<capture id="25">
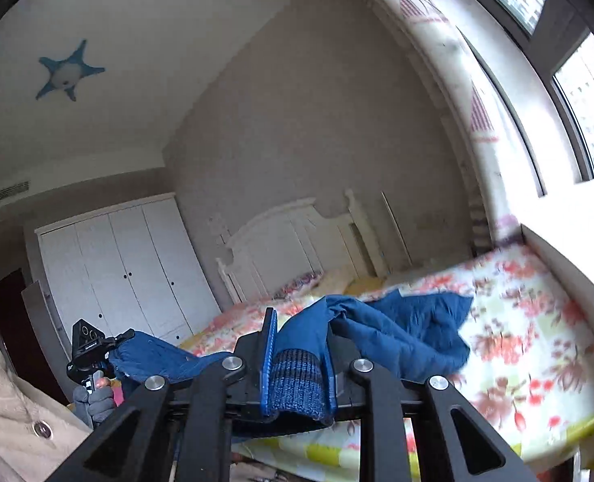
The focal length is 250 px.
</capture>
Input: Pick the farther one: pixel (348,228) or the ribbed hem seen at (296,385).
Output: pixel (348,228)
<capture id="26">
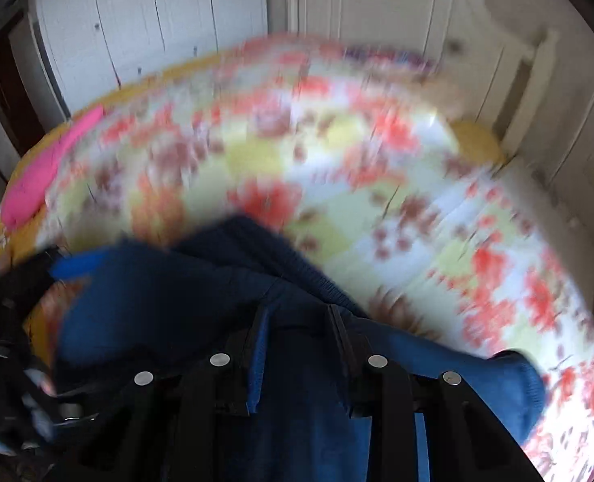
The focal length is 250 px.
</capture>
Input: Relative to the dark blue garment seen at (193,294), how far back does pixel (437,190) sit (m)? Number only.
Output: 0.13
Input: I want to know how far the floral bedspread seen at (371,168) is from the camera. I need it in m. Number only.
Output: 0.27
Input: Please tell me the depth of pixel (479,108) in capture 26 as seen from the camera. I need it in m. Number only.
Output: 0.66
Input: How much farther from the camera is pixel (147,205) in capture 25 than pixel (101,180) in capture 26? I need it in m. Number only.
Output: 2.15
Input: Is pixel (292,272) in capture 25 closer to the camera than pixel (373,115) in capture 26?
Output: No
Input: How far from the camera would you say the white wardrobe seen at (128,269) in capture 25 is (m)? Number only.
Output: 2.03
